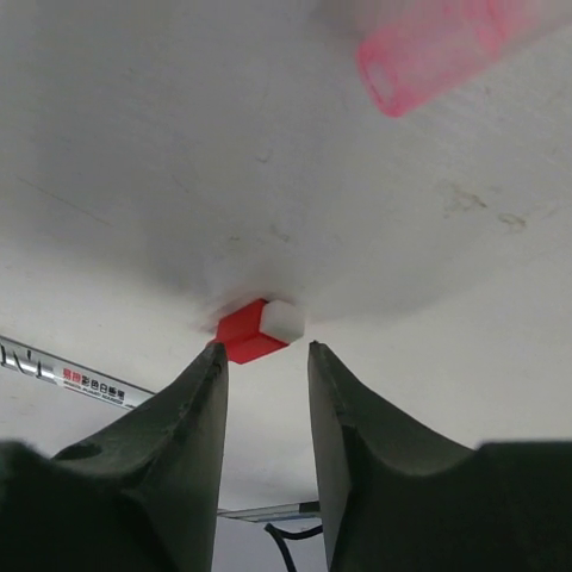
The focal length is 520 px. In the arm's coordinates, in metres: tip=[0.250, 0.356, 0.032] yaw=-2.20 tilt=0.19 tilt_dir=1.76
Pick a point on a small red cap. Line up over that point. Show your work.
Small red cap: at (252, 331)
Going straight down, the gripper lands at: (272, 340)
Offset right in the picture: about -0.006 m
Offset up in the picture: about 0.000 m
Picture right, in the arm's axes = (cos(yaw), sin(yaw)) = (cos(-2.20), sin(-2.20)) = (-0.589, -0.808)
Picture up, in the arm's axes = (-sin(yaw), cos(yaw)) = (0.808, -0.589)
Move = offset right * picture right + offset up * picture up = -0.006 * (-0.589, -0.808) + 0.000 * (0.808, -0.589) = (0.004, 0.005) m
New position = tip + move = (0.250, 0.356) + (0.004, 0.005) = (0.254, 0.361) m
Distance to move = sqrt(0.004^2 + 0.005^2) = 0.006 m
Lined up to begin with (within 0.02 m)? 0.006 < 0.02, so yes
